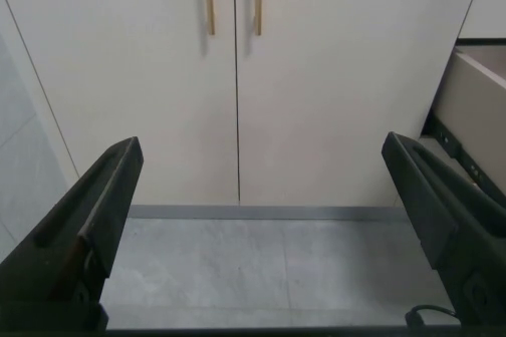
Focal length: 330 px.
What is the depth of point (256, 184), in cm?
84.3
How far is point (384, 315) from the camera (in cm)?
76.2
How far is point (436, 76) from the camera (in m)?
0.640
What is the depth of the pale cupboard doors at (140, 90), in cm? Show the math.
Physical span ≈ 39.8 cm
Endpoints: (44, 90), (236, 90)
Span in pixels = 236 - 44 = 192 px
Depth = focal length × physical span / span in pixels = 330 × 39.8 / 192 = 68.4 cm
